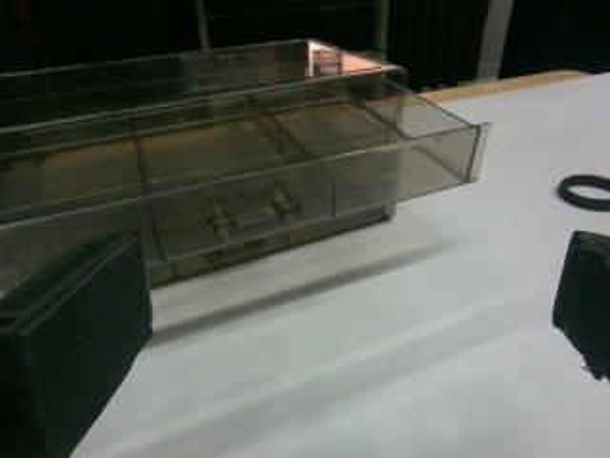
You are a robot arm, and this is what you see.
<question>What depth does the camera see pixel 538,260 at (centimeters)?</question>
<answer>25.3 centimeters</answer>
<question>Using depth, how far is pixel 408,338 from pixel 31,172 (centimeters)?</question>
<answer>20.8 centimeters</answer>
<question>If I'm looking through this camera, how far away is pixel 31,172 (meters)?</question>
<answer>0.210 meters</answer>
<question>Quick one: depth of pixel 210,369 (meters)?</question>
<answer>0.198 meters</answer>
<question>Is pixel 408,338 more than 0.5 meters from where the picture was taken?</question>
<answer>no</answer>
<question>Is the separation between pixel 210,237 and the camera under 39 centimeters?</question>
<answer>yes</answer>
